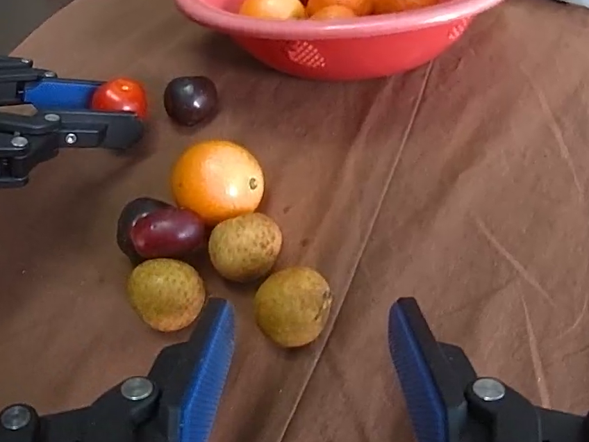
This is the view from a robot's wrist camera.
Looking at this photo, what's the depth of the reddish plum? No need to be exact. Write numbers in words. -> Six inches.
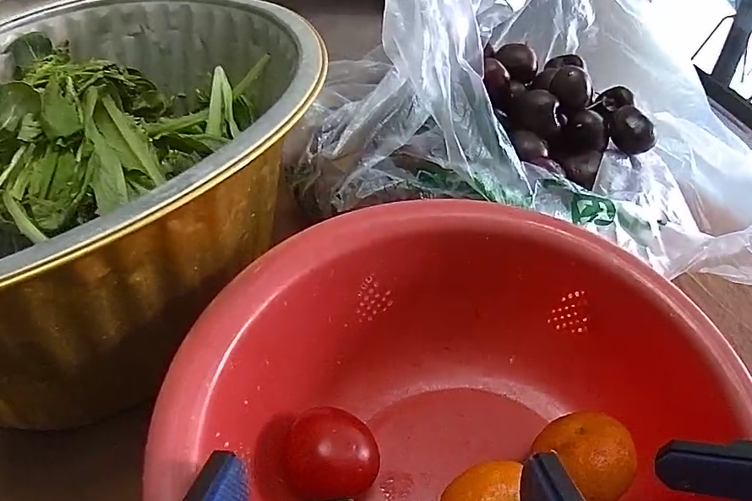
Looking at this photo, what's the depth of the red tomato? No need to be exact. Write numbers in words. -> Six inches.
